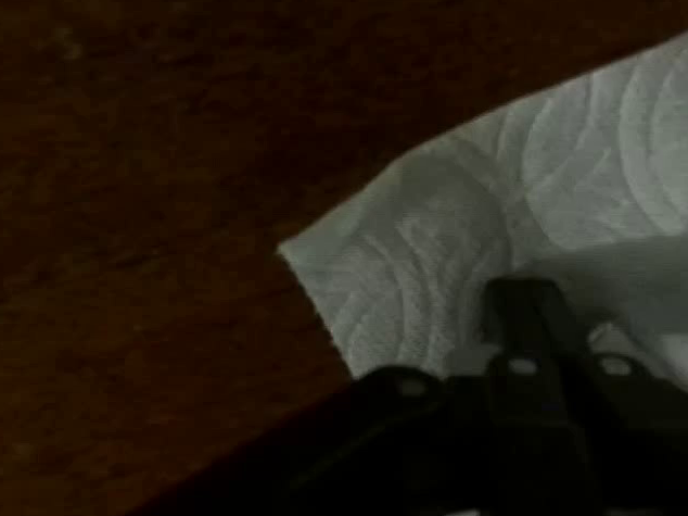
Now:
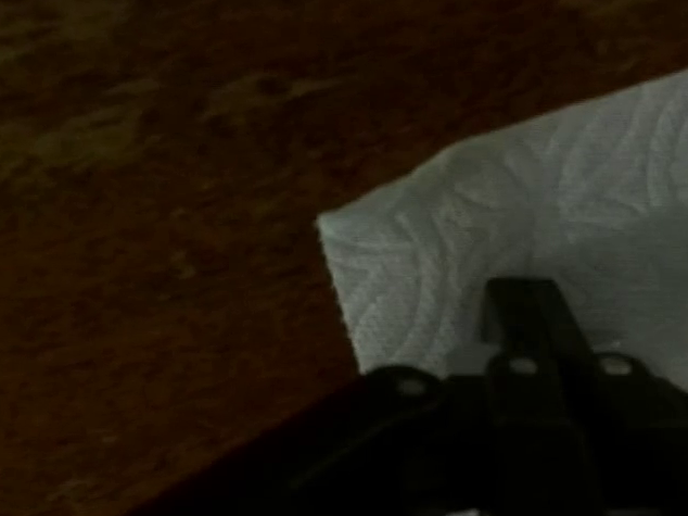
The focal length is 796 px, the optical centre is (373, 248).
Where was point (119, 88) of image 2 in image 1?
out of view
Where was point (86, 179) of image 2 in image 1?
out of view
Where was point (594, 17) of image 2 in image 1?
out of view
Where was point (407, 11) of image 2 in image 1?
out of view
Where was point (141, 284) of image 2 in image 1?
[19, 63]
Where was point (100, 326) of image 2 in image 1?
out of view
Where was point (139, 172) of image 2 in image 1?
out of view
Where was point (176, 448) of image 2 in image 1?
[59, 258]
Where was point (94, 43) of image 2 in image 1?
out of view
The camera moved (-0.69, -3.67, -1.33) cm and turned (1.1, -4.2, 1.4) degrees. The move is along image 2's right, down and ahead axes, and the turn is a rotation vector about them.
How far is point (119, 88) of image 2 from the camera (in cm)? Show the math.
Match in image 1: out of view, so can't triangulate
Estimated depth ≈ 15.5 cm
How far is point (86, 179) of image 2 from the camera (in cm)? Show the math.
Match in image 1: out of view, so can't triangulate
Estimated depth ≈ 15.8 cm
